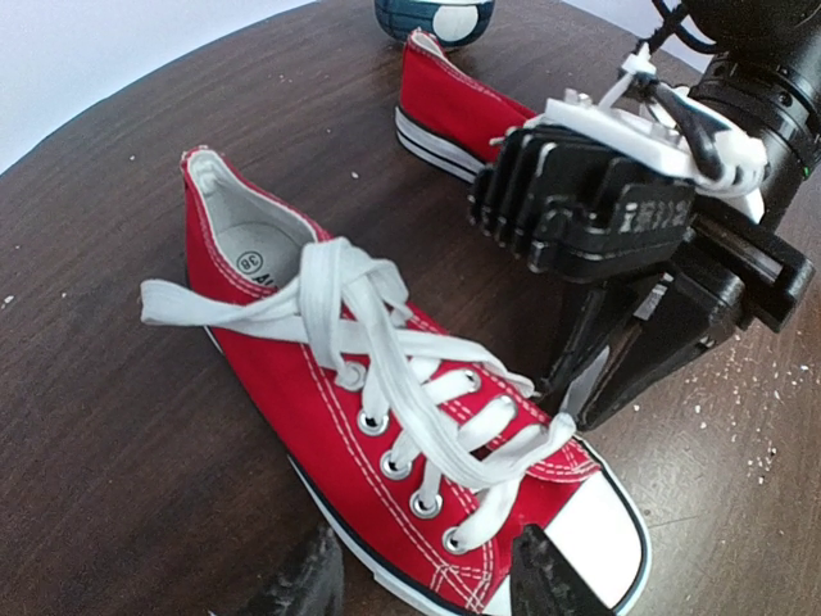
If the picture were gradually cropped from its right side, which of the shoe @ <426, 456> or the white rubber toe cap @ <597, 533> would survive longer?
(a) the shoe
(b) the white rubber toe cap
(a) the shoe
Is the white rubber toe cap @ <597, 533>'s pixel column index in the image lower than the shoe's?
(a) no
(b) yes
(a) no
